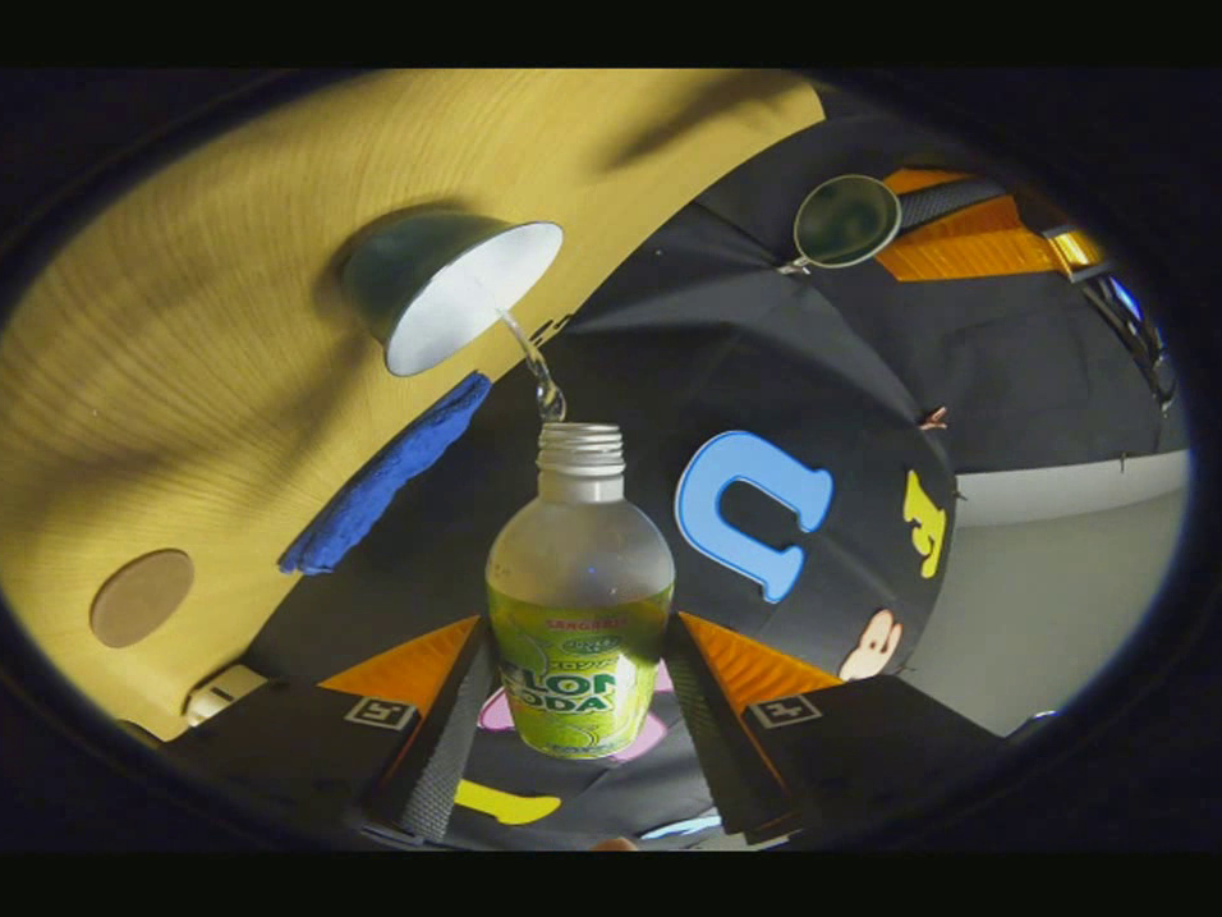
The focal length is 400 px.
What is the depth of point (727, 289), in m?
0.533
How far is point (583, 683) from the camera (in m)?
0.108
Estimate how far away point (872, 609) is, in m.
0.591
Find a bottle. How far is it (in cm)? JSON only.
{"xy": [579, 564], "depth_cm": 10.6}
